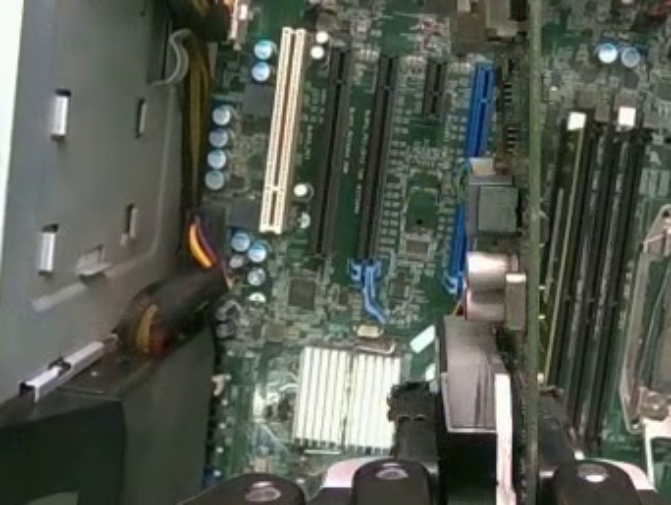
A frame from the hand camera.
The point at (526, 417) appears at a camera distance of 12.1 cm.
The distance from the camera to the point at (361, 189) is 33.4 cm.
The estimated distance from the point at (569, 107) to the point at (489, 215) is 20.7 cm.
The straight-line distance between the point at (293, 456) and the point at (361, 189) is 12.2 cm.
